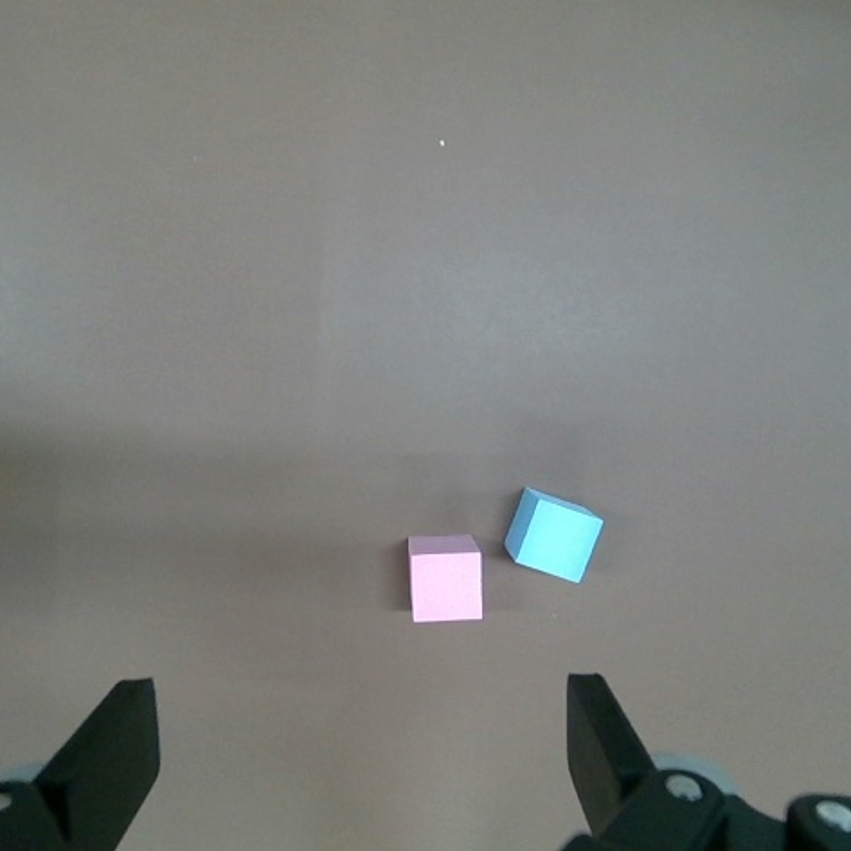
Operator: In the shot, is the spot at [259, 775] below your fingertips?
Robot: Yes.
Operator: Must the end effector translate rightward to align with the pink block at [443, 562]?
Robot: Yes.
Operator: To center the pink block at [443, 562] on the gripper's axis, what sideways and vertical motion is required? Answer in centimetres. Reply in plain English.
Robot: To center the pink block at [443, 562] on the tool axis, the gripper moves 4.4 centimetres right and 10.0 centimetres down.
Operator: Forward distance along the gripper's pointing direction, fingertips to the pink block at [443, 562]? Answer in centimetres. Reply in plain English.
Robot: Measured along the approach axis, the fingertips are short of the pink block at [443, 562] by 42.5 centimetres.
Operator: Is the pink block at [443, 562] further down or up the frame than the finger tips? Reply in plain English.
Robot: The pink block at [443, 562] is further up in the frame.
